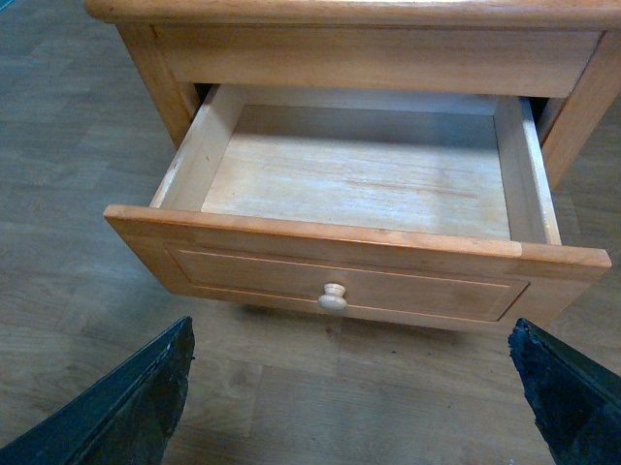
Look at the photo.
Of the spot at pixel (319, 338) and the spot at pixel (457, 276), the more remote from the camera is the spot at pixel (319, 338).
The camera is separated from the spot at pixel (375, 426) by 0.566 meters.
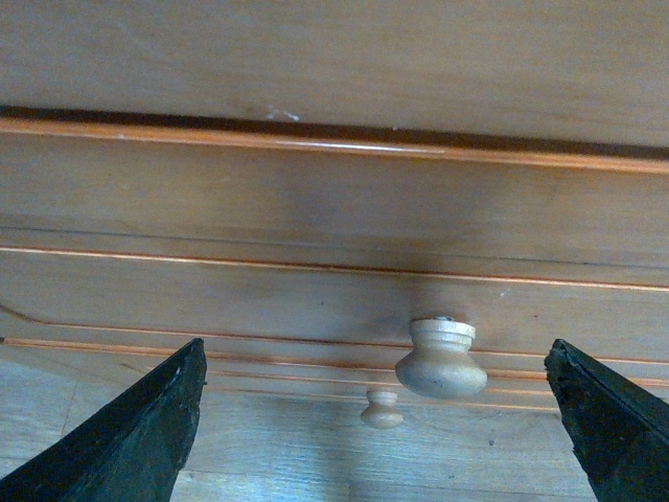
Of the spot at pixel (142, 342) and the spot at pixel (43, 147), the more remote from the camera is the spot at pixel (142, 342).
The camera is separated from the spot at pixel (256, 416) by 0.397 meters.
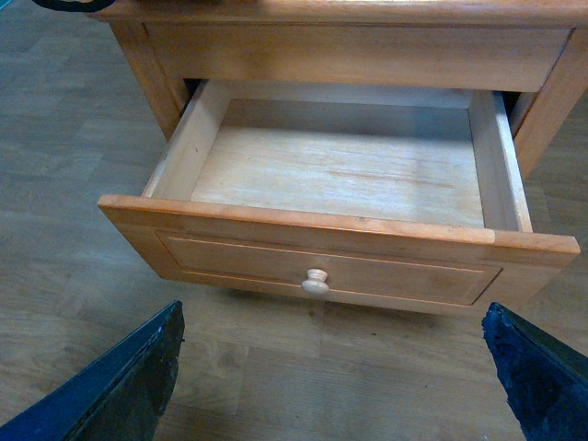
Of the spot at pixel (481, 226) and the spot at pixel (561, 14), the more remote from the camera is the spot at pixel (481, 226).
The camera is separated from the spot at pixel (464, 256) by 0.268 meters.
